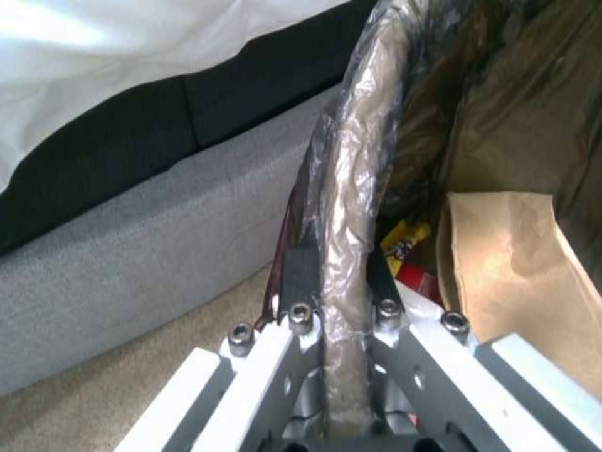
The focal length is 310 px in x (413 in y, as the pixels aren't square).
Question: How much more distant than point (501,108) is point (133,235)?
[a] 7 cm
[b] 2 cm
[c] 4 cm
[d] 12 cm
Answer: d

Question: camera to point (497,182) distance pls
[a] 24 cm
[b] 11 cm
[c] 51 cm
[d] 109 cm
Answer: a

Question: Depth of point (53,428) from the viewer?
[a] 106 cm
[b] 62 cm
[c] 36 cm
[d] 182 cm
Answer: c

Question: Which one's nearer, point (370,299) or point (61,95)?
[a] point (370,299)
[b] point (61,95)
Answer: a

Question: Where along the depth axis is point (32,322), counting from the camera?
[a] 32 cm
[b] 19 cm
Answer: a

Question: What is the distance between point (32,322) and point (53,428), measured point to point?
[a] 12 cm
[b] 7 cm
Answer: a

